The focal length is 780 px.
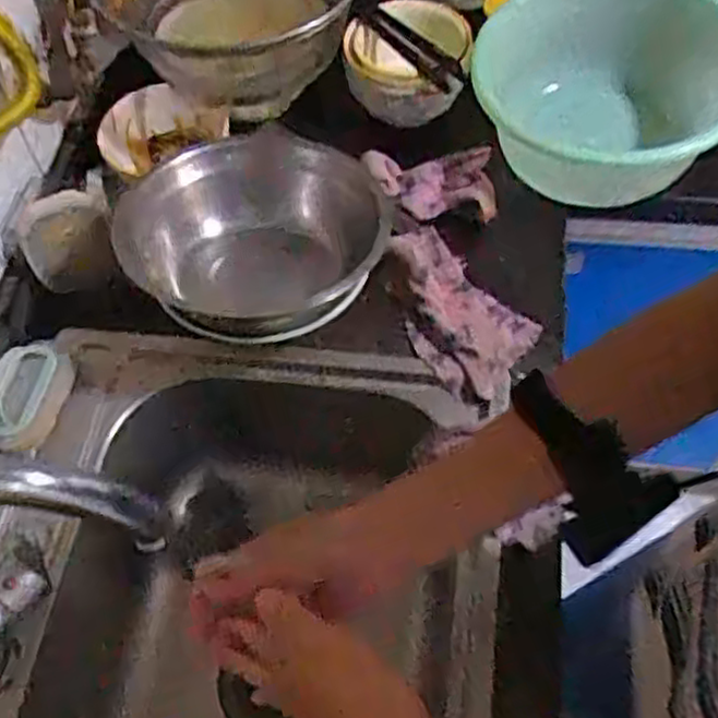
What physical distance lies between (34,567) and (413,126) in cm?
58.5

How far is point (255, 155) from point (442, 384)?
272 millimetres

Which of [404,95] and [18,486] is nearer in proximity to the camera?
[18,486]

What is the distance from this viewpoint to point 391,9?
0.851 m

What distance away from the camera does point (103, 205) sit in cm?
73.4

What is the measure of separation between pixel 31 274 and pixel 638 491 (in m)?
0.572

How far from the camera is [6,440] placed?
67.4cm

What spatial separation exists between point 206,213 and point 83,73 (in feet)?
0.666

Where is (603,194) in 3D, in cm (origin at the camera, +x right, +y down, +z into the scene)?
(24.8, -16.5, 82.3)

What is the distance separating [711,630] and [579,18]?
0.598 metres

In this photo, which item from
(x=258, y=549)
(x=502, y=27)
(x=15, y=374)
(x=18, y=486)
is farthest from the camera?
(x=502, y=27)

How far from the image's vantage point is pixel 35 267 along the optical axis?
2.384 ft

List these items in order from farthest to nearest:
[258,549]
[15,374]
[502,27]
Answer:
[502,27] > [15,374] > [258,549]

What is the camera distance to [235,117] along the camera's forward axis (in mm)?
852

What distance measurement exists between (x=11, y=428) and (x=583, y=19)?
65.8 cm

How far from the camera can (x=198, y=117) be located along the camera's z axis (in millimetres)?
833

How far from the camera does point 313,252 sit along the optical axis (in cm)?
75.1

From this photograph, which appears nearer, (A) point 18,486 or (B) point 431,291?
(A) point 18,486

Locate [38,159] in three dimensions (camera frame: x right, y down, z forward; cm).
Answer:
(-31.9, -19.7, 78.9)

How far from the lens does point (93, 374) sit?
2.394 ft

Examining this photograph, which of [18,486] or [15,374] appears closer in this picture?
[18,486]

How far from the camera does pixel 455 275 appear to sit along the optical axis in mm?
753

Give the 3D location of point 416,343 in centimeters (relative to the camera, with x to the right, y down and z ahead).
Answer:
(5.2, -1.3, 72.3)
